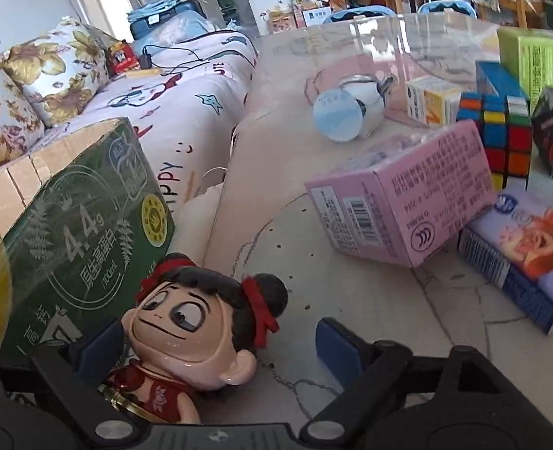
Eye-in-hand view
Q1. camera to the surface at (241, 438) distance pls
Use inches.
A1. 2.2 in

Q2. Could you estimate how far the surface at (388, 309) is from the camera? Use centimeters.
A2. 16.0 cm

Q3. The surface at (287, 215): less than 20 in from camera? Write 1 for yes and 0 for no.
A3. 1

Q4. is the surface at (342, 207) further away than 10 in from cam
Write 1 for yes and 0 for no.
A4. 0

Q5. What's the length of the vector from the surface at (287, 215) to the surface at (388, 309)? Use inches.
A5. 3.9 in

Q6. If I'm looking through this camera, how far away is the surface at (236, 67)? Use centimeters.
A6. 116.2 cm

